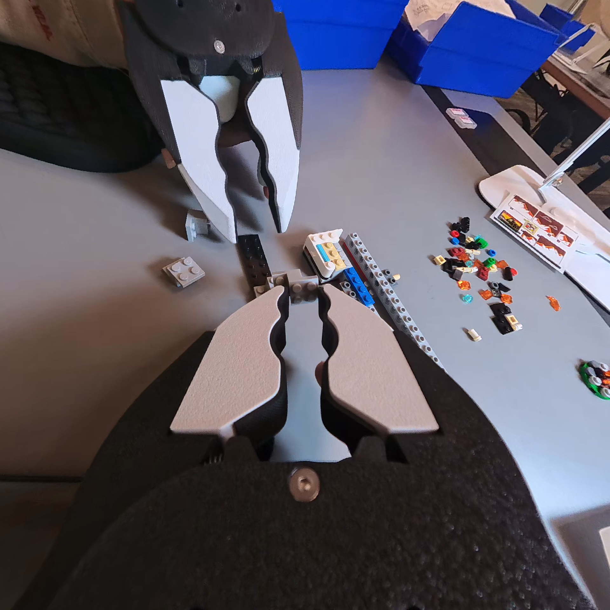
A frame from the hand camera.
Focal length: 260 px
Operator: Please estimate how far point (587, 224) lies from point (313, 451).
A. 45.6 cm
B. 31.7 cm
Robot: A
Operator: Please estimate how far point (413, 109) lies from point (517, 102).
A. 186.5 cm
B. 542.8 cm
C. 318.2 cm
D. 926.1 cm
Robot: C
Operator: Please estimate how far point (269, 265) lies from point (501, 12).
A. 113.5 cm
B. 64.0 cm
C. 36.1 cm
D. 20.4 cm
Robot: B
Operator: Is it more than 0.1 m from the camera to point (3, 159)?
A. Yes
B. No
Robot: A
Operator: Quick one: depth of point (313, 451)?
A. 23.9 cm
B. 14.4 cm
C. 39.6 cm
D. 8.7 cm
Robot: B
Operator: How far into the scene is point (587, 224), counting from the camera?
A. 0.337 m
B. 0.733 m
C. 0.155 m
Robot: A
